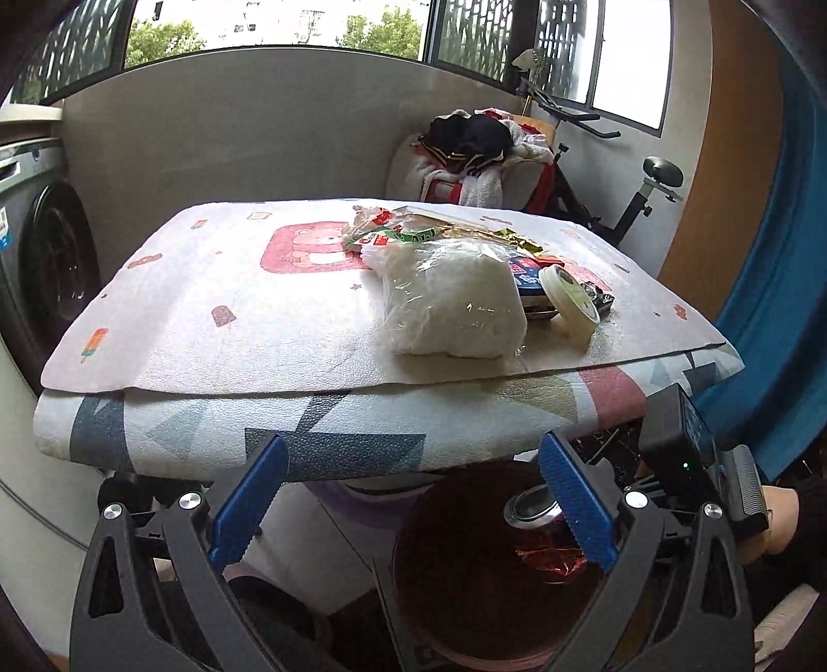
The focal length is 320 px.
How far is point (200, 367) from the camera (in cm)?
21.4
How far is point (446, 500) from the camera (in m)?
0.319
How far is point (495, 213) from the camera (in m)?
0.643
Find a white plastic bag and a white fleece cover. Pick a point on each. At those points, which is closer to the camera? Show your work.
White plastic bag: pixel (452, 297), depth ≈ 22.4 cm
White fleece cover: pixel (236, 297), depth ≈ 29.1 cm
Depths: 22.4 < 29.1
Closer to the camera: white plastic bag
